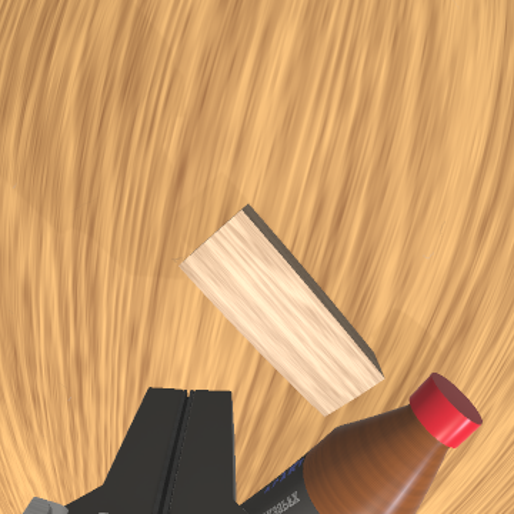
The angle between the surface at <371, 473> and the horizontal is 53 degrees.
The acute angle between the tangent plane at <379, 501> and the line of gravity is 57 degrees.
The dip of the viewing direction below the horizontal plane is 74 degrees.
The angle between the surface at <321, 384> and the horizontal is 0 degrees.
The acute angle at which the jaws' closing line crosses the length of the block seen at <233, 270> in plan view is 49 degrees.
